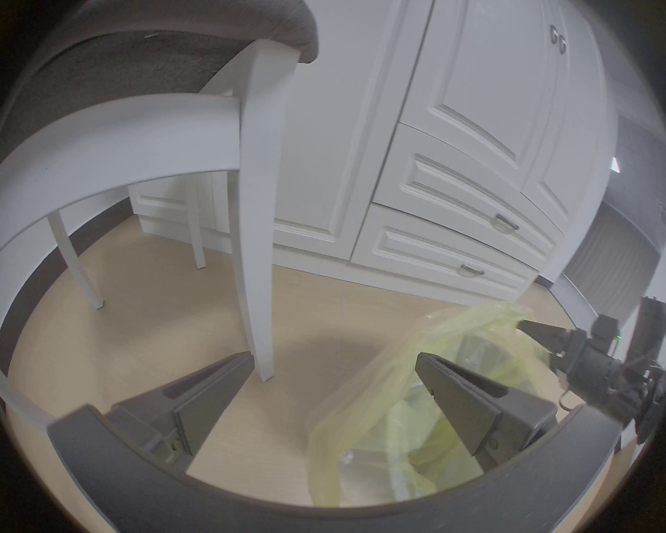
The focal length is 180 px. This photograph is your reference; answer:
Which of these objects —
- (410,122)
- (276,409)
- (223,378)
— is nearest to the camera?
(223,378)

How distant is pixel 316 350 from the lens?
0.370 meters

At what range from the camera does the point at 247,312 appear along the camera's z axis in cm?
15.5

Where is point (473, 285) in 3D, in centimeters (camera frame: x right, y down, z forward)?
(50.1, 6.4, 53.8)

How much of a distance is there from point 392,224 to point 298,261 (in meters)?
0.286

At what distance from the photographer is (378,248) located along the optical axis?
1.579 feet

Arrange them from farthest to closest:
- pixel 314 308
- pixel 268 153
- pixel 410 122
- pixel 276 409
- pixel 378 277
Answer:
pixel 378 277 > pixel 314 308 > pixel 410 122 > pixel 276 409 > pixel 268 153

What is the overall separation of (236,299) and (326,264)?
0.269m

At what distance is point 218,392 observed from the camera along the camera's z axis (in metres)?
0.057

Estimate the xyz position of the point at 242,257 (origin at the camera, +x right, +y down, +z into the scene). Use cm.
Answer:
(-6.2, -0.7, 11.6)

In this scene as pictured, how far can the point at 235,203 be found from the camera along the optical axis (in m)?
0.097

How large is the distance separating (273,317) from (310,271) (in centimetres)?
19.6

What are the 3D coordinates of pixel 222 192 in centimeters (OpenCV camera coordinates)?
(-28.5, -19.3, 39.9)

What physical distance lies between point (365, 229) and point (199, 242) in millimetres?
443

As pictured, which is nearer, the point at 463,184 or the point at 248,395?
the point at 248,395

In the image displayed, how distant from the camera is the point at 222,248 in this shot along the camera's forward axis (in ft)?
1.716

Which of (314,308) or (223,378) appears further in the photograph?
(314,308)

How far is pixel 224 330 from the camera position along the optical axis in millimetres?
345

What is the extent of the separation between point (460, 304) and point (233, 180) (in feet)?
2.601

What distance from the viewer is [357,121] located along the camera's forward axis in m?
0.297

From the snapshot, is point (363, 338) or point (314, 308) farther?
point (314, 308)

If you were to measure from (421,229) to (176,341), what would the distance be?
630 millimetres

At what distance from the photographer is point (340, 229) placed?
453 millimetres
